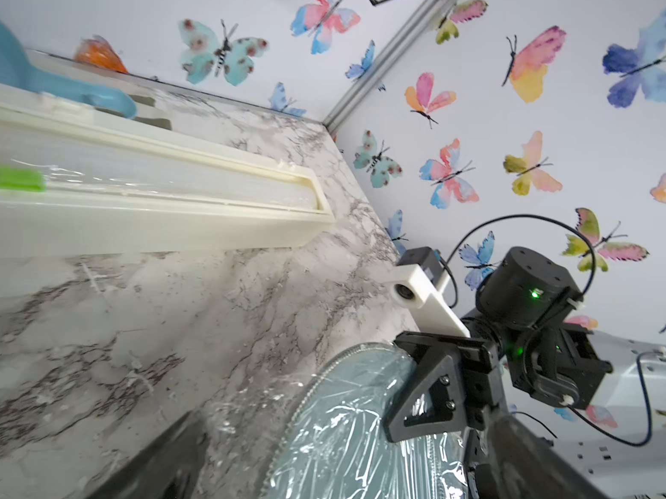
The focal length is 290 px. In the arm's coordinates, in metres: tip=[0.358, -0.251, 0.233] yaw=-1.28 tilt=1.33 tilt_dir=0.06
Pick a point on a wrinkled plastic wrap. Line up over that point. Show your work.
Wrinkled plastic wrap: at (337, 464)
Spot straight below the gripper: (137, 494)
Gap right in the picture ≈ 0.057 m
Gap up in the picture ≈ 0.004 m
Picture right, in the arm's axes = (cos(yaw), sin(yaw)) = (cos(-1.28), sin(-1.28)) = (0.287, -0.958)
Picture up, in the arm's axes = (-sin(yaw), cos(yaw)) = (0.958, 0.287)
Move = gap right × picture right + gap up × picture up = 0.057 × (0.287, -0.958) + 0.004 × (0.958, 0.287) = (0.020, -0.053) m
Target = tip + move = (0.358, -0.251) + (0.020, -0.053) = (0.378, -0.304) m
Distance to move = √(0.020² + (-0.053)²) = 0.057 m
Already lined up (within 0.02 m)? 0.057 ≥ 0.02, so no
